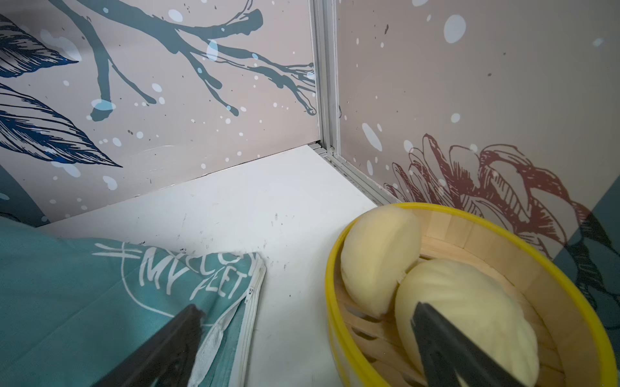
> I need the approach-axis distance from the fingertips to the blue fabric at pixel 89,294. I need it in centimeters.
4
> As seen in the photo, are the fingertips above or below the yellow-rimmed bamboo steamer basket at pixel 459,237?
below
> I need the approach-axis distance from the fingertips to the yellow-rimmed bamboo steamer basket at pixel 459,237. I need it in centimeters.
11
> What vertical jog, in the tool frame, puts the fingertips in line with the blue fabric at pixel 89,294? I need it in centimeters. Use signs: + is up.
-4
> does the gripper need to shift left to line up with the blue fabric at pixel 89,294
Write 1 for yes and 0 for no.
1
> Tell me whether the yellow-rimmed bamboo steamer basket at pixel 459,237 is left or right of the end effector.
right
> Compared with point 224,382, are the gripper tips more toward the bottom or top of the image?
top
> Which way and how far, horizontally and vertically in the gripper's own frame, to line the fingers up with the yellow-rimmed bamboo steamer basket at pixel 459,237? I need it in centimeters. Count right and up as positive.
[14, -4]
